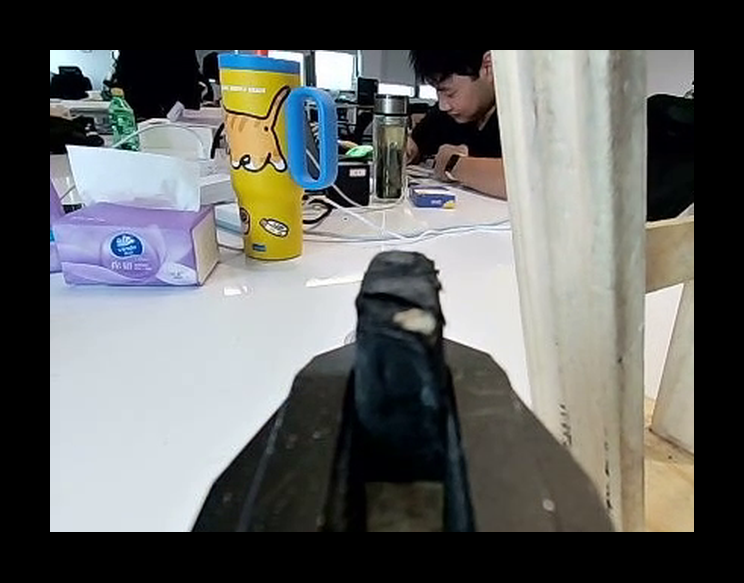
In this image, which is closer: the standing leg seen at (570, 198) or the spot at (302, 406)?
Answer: The spot at (302, 406)
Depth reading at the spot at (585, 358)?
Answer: Roughly 138 millimeters
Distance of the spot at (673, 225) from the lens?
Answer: Roughly 165 millimeters
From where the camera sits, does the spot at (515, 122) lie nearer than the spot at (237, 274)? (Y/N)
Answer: Y
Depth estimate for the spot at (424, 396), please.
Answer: Roughly 69 millimeters
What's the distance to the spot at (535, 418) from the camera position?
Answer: Roughly 67 millimeters
